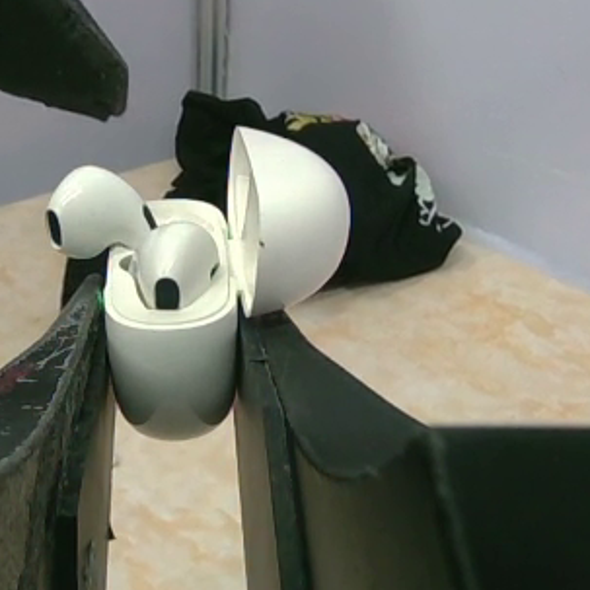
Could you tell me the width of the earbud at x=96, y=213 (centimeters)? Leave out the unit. 1.5
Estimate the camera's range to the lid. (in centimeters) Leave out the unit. 11.4
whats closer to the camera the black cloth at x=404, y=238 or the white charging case white charging case
